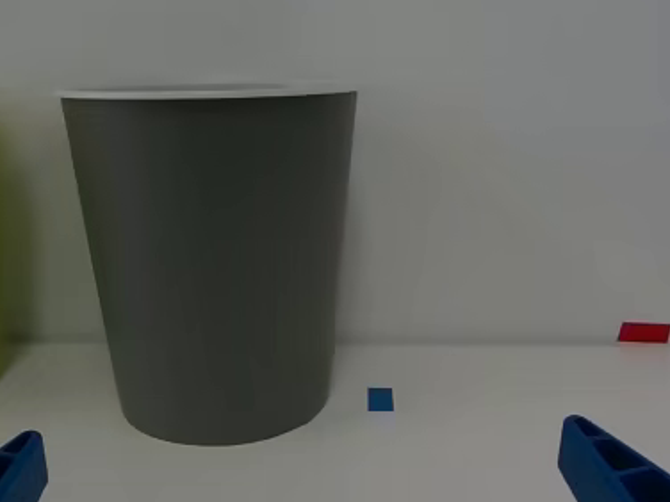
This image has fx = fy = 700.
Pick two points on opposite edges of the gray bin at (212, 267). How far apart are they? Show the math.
True size ≈ 16.3 cm
Edges: (93, 266), (339, 266)
Size in pixels = 339 − 93 = 246 px
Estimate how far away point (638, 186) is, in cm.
57.8
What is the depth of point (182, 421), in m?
0.453
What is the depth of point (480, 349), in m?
0.604
